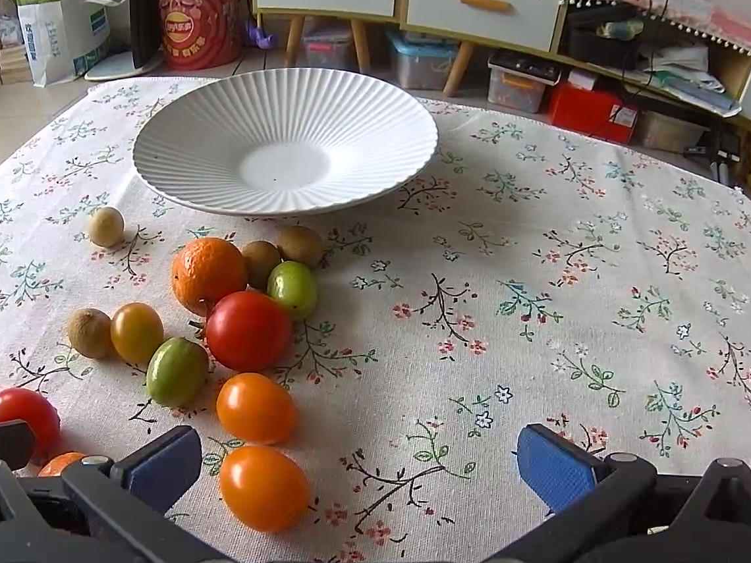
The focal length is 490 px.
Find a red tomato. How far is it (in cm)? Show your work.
Location: (248, 329)
Opposite edges: (213, 308), (281, 356)
Apparent size = √((281 − 213)² + (356 − 308)²) = 83 px
Actual size ≈ 3.9 cm
Depth = focal length × actual size / apparent size = 490 × 3.9 / 83 = 23.0 cm
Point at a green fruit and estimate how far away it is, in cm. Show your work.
Location: (291, 285)
Opposite edges: (274, 267), (314, 308)
Apparent size = √((314 − 274)² + (308 − 267)²) = 57 px
Actual size ≈ 3.0 cm
Depth = focal length × actual size / apparent size = 490 × 3.0 / 57 = 25.8 cm
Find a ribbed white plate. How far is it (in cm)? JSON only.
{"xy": [298, 139], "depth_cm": 36.2}
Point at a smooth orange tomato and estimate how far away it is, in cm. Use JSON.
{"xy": [265, 490], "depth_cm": 17.1}
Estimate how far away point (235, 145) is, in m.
0.350
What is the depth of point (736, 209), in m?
0.369
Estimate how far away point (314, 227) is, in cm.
30.6
